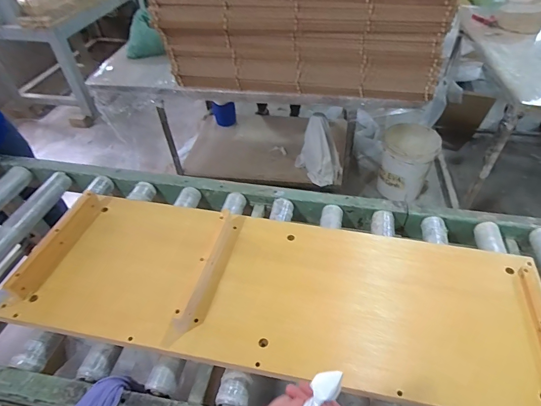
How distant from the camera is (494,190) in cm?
213.7

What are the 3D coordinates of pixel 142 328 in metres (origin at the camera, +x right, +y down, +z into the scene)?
(-0.268, 0.268, 0.732)

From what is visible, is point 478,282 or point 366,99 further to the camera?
point 366,99

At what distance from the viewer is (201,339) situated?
2.357ft

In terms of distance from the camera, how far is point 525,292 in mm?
736

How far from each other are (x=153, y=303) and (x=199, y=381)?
200 mm

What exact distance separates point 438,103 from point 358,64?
3.852 ft

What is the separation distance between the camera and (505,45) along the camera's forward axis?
1611 mm

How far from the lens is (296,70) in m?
1.509

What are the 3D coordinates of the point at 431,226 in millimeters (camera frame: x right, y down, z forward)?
(454, 68, 950)

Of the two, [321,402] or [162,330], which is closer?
[321,402]

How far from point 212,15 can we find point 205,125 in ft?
4.000

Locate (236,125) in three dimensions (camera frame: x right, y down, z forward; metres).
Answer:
(-0.236, -0.546, 2.537)

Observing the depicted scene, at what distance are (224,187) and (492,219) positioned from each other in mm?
800

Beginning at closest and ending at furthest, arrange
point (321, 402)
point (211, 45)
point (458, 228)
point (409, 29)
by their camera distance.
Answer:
point (321, 402)
point (458, 228)
point (409, 29)
point (211, 45)

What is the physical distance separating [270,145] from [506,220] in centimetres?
174.4

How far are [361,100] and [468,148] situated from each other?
136.5cm

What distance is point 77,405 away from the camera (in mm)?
634

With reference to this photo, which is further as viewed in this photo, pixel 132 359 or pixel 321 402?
pixel 132 359

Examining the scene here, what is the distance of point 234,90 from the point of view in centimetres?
161.4

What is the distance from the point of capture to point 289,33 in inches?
55.14

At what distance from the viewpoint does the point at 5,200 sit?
3.651 feet

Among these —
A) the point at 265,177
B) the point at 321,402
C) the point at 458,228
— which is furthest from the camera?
the point at 265,177
